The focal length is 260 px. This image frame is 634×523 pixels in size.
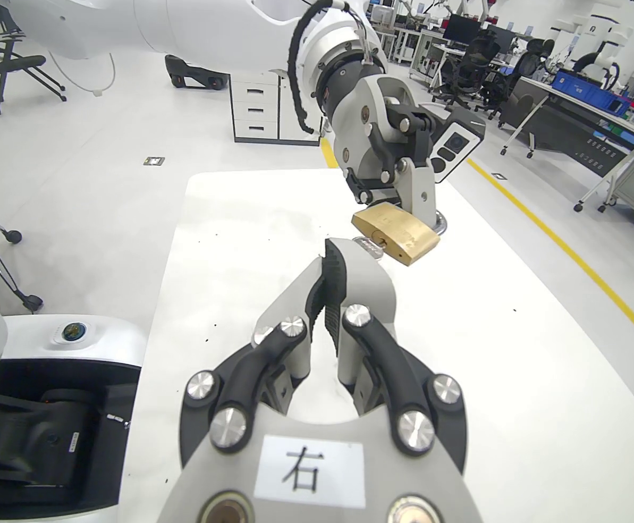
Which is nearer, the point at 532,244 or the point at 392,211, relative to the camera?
the point at 392,211

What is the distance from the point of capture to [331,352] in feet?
0.990

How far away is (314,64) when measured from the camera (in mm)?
213

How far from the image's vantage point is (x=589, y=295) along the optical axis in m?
1.436

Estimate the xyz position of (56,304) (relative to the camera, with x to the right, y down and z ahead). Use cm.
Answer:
(-126.1, 21.1, 112.9)

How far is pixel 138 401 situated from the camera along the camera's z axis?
254mm

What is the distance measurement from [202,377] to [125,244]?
5.577 feet

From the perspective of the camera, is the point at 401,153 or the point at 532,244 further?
the point at 532,244

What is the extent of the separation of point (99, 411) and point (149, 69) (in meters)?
5.591

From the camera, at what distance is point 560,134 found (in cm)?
247.7

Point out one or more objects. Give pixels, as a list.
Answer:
- key (370, 247)

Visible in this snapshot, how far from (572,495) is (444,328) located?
0.663 ft

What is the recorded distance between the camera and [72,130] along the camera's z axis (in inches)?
93.86

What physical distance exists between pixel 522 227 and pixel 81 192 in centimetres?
325.6

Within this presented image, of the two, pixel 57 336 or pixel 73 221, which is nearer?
pixel 57 336

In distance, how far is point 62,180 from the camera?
1779mm

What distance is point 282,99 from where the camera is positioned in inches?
84.87

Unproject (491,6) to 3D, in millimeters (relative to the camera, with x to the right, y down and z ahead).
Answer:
(3500, -5097, 4516)
